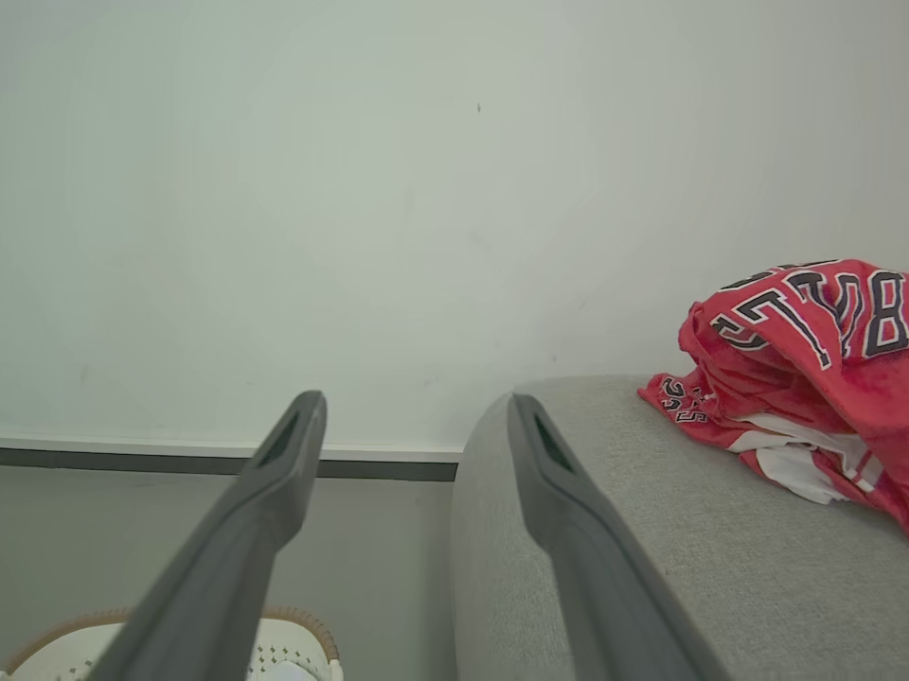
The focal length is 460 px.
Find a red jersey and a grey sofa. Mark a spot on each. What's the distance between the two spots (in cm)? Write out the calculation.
Red jersey: pixel (846, 378), depth: about 27.1 cm
Grey sofa: pixel (752, 581), depth: about 24.8 cm
Offset across the image: about 13.6 cm
Depth offset = 27.1 - 24.8 = 2.3 cm
Total distance = sqrt(offset across the image^2 + depth offset^2) = sqrt(13.6^2 + 2.3^2) = 13.8 cm
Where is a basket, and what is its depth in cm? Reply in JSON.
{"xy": [290, 652], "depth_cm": 46.6}
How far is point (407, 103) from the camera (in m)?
0.57
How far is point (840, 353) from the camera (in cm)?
27.2
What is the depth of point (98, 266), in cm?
67.1
